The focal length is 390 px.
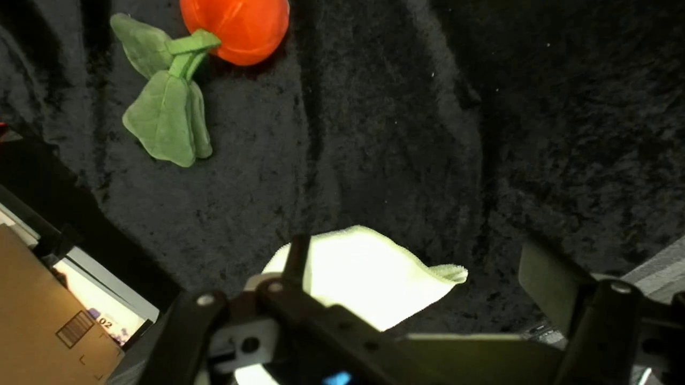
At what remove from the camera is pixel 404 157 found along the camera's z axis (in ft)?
1.20

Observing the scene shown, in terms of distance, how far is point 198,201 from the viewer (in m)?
0.37

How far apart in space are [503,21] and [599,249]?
0.805ft

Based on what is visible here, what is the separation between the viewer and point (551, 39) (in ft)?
1.12

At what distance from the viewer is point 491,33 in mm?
338

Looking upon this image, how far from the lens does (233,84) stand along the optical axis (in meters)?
0.34

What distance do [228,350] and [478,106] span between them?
0.31m

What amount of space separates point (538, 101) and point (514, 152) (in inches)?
1.93

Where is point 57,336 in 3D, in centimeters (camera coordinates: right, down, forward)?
(-50.3, 24.8, 68.8)

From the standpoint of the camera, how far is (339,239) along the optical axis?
1.234 ft

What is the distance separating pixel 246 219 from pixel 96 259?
0.60 meters

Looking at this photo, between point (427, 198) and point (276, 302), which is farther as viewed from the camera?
point (427, 198)

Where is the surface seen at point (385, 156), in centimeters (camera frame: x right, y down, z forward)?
(3.8, -3.6, 36.5)

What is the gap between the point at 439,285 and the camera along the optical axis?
0.38m

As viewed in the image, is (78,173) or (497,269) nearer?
(78,173)

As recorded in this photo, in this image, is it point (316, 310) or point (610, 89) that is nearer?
point (316, 310)

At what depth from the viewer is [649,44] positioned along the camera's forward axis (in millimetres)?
343
